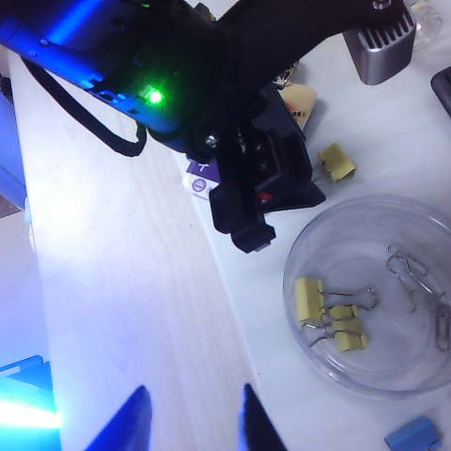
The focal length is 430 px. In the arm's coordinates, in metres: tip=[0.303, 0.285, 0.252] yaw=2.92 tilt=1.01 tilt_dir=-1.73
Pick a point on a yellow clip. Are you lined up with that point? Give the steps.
Yellow clip: pixel (336, 162)
Going straight down, the gripper lands at: (254, 418)
Offset right in the picture ≈ 0.058 m
Offset up in the picture ≈ 0.164 m
Picture right, in the arm's axes = (cos(yaw), sin(yaw)) = (cos(2.92), sin(2.92)) = (-0.976, 0.220)
Picture up, in the arm's axes = (-sin(yaw), cos(yaw)) = (-0.220, -0.976)
Move = offset right × picture right + offset up × picture up = 0.058 × (-0.976, 0.220) + 0.164 × (-0.220, -0.976) = (-0.093, -0.147) m
Target = tip + move = (0.303, 0.285) + (-0.093, -0.147) = (0.210, 0.138) m
Distance to move = √((-0.093)² + (-0.147)²) = 0.174 m
Lined up (within 0.02 m)? 0.174 ≥ 0.02, so no
